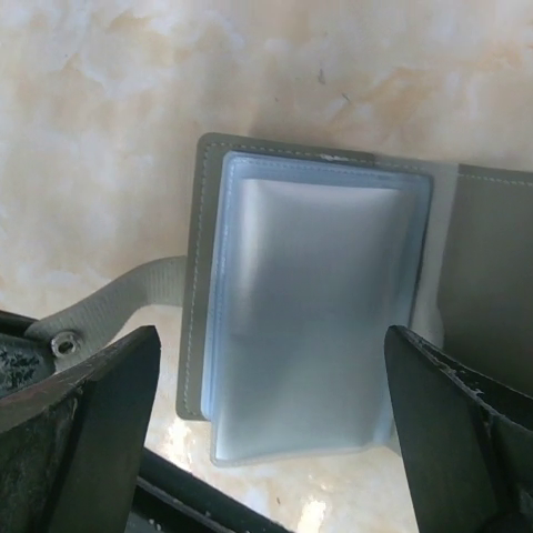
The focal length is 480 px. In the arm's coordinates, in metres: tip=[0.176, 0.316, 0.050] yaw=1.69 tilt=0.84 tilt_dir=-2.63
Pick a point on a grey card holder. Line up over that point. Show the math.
Grey card holder: at (351, 243)
Where the gripper would land: (271, 336)
Gap right in the picture ≈ 0.022 m
Gap up in the picture ≈ 0.029 m
Picture right, in the arm's axes = (cos(yaw), sin(yaw)) = (cos(1.69), sin(1.69)) = (-0.119, 0.993)
Picture up, in the arm's axes = (-sin(yaw), cos(yaw)) = (-0.993, -0.119)
Move = gap right × picture right + gap up × picture up = 0.022 × (-0.119, 0.993) + 0.029 × (-0.993, -0.119) = (-0.031, 0.018) m
Target = tip + move = (0.176, 0.316) + (-0.031, 0.018) = (0.145, 0.334) m
Distance to move = √((-0.031)² + 0.018²) = 0.036 m
Lined up to begin with (within 0.02 m)? 0.036 ≥ 0.02, so no
